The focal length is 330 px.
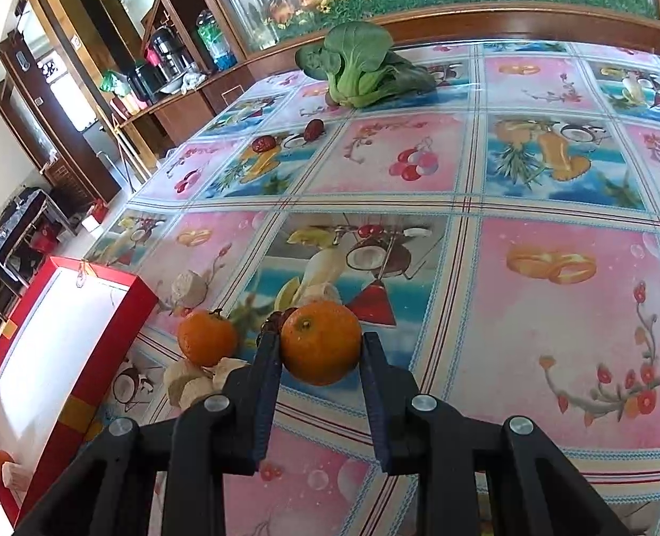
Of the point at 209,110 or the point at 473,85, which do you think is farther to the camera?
the point at 209,110

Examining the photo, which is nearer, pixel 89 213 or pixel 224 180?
pixel 224 180

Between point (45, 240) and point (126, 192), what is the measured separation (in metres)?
1.36

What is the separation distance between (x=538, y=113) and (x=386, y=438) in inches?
11.90

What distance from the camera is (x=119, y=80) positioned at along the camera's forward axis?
1.36 metres

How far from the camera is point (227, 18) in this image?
105.2 cm

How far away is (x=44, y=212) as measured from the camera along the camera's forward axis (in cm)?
277.2

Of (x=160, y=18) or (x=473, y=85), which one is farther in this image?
(x=160, y=18)

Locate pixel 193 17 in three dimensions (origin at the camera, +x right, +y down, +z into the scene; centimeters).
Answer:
(-63.7, -117.4, 110.5)

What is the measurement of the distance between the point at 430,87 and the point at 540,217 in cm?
21.2

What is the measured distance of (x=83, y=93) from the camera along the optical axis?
152.8cm

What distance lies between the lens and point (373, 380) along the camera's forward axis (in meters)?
0.09

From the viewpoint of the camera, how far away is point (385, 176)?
9.54 inches

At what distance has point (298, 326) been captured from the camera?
11.2 cm

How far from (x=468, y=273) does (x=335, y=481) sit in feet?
0.40

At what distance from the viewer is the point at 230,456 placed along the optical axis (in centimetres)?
6.4

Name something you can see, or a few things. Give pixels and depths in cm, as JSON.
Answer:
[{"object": "patterned tablecloth", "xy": [536, 323], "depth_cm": 13.2}, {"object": "orange", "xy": [321, 341], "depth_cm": 10.8}, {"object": "box", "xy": [58, 375], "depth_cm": 21.7}]

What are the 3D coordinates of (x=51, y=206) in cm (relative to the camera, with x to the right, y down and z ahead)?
(-306.7, -64.4, 258.9)
